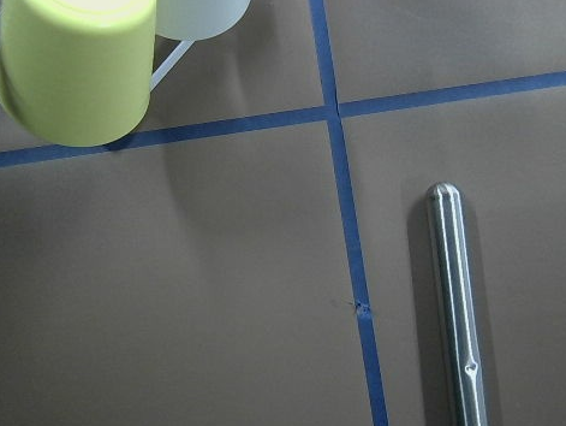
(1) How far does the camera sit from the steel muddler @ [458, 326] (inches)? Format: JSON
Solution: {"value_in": 13.9}
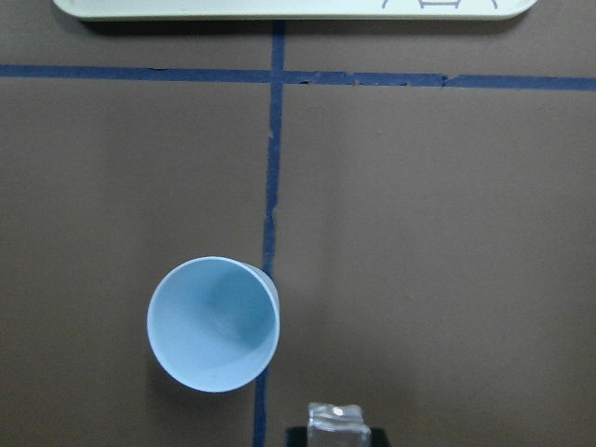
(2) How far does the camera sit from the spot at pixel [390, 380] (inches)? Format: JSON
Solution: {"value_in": 12.6}
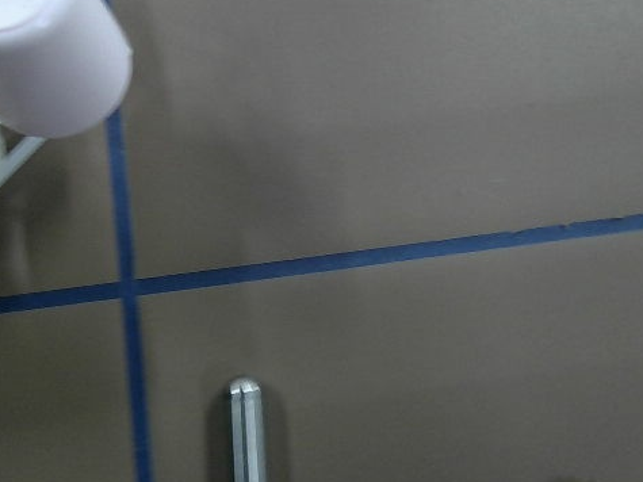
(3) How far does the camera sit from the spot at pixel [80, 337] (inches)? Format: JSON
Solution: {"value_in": 14.3}
